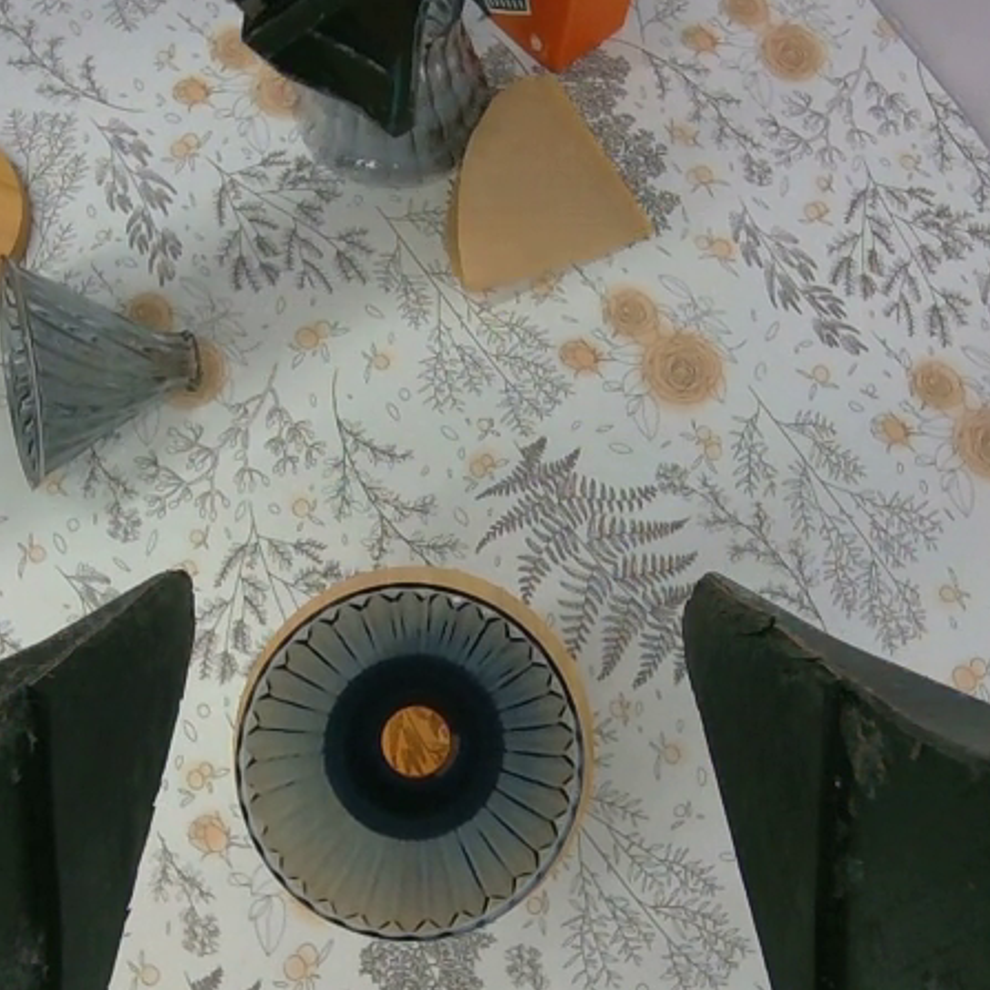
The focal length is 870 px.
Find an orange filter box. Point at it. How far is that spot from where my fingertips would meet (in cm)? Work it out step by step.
Where the fingertips would meet: pixel (435, 595), depth ≈ 14.9 cm
Orange filter box: pixel (568, 3), depth ≈ 46.0 cm
Forward = object depth − fingertip depth = 46.0 − 14.9 = 31.1 cm
Right of the fingertips ≈ 6.6 cm
Down from the fingertips ≈ -27.9 cm
Straight-line distance = √(forward² + right² + down²) = √(31.1² + 6.6² + (-27.9)²) = 42.3 cm
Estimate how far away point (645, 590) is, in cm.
44.3
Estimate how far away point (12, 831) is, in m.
0.087
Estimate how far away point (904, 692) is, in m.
0.092
